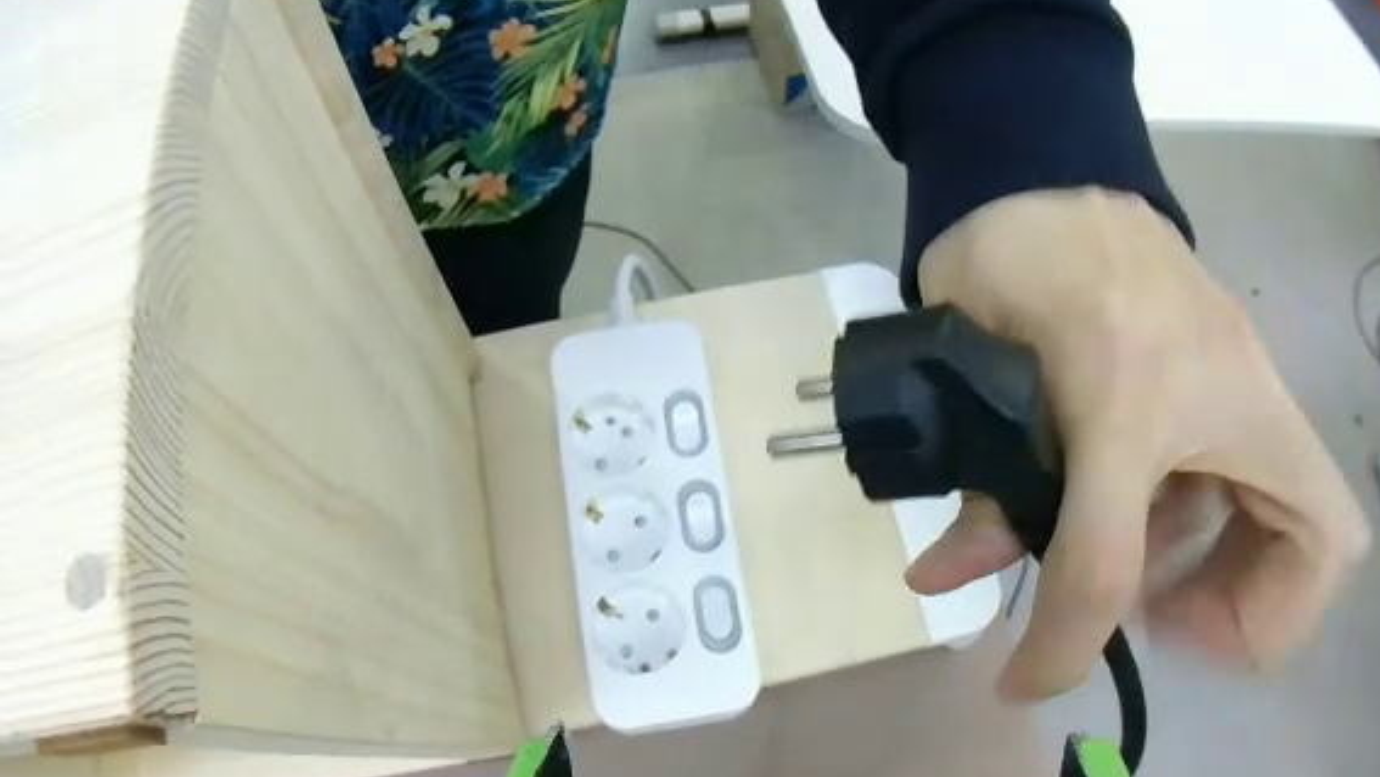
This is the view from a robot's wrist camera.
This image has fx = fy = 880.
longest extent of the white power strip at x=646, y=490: 6.9 inches
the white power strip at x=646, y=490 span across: 2.8 inches
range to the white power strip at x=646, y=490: 14.4 inches
